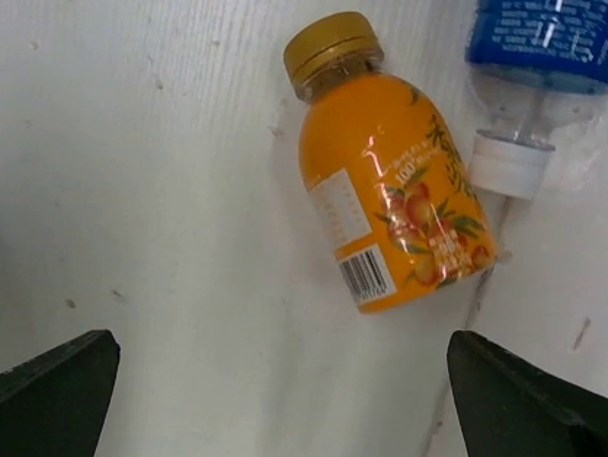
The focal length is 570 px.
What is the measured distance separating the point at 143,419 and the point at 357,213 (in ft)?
0.61

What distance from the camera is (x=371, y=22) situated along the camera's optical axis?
0.26 m

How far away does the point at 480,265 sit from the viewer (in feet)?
0.70

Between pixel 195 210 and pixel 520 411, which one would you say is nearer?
pixel 520 411

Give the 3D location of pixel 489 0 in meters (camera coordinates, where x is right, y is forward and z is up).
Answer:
(0.069, 0.218, 0.084)

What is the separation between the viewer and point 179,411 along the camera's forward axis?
1.020 ft

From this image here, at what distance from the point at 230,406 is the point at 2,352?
0.432ft

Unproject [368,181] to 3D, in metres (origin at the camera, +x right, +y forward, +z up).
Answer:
(0.024, 0.215, 0.017)

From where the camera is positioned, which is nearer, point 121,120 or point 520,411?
point 520,411

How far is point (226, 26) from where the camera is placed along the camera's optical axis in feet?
0.89

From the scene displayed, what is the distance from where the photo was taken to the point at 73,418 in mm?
117

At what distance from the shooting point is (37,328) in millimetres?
309

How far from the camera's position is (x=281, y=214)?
0.934 feet

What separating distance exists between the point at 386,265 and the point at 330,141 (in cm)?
5.2

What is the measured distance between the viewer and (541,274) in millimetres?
277

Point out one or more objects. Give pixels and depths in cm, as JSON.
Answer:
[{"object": "short orange bottle", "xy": [389, 210], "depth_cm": 21.3}]

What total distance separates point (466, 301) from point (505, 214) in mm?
47

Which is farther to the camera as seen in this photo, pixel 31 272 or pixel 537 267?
pixel 31 272
